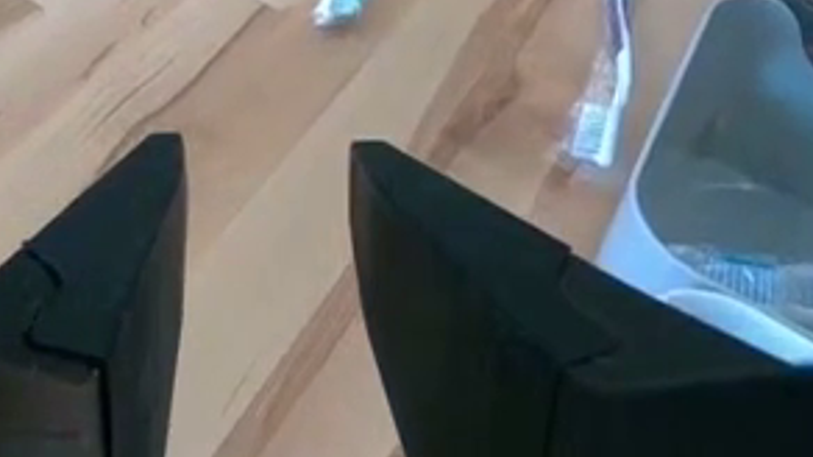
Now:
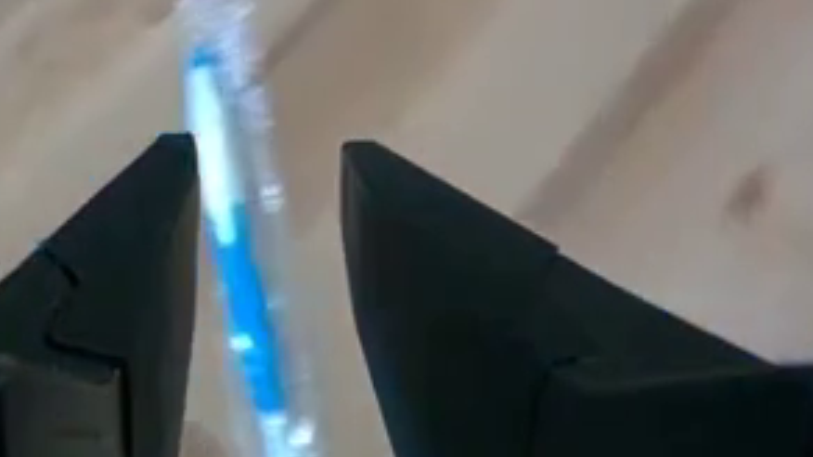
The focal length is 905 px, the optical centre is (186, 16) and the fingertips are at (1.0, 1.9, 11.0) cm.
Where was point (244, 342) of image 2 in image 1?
out of view
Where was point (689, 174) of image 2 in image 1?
[343, 449]
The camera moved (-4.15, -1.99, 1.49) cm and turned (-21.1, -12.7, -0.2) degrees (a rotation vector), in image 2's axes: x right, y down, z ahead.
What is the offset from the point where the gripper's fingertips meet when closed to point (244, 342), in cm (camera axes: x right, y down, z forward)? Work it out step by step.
Match in image 1: out of view, so can't triangulate
Depth ≈ 26.9 cm
Right of the camera = (x − centre x) × depth ÷ focal length = (244 − 186) × 26.9 ÷ 905 = 1.7 cm
Down from the camera = (y − centre y) × depth ÷ focal length = (342 − 16) × 26.9 ÷ 905 = 9.7 cm
Offset = (right, down, depth) − fingertips = (1.7, 9.7, 26.9) − (1.0, 1.9, 11.0) = (0.7, 7.8, 15.9) cm
If I closed now, would that point be between the fingertips? no
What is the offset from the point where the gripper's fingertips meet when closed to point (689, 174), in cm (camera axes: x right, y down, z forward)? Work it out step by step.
Match in image 1: (343, 449)
Lens distortion: small
Without the rotation = (343, 449) rotated by (21.1, 12.7, 0.2) degrees = (535, 101)
Parallax in x = 535 − 689 = -154 px
Pixels from centre = 535 − 186 = 349 px
Depth = (focal length × move right − pixels from centre × move ahead) ÷ parallax = (905 × (-4.15) − 349 × 1.49) ÷ (-154) = (-3755.75 − 520.01) ÷ (-154) = -4275.76 ÷ (-154) = 27.8 cm
Right of the camera ≈ 15.6 cm
Down from the camera ≈ 4.9 cm
Offset = (right, down, depth) − fingertips = (15.6, 4.9, 27.8) − (1.0, 1.9, 11.0) = (14.6, 3.0, 16.8) cm
If I closed now, would that point be between the fingertips? no
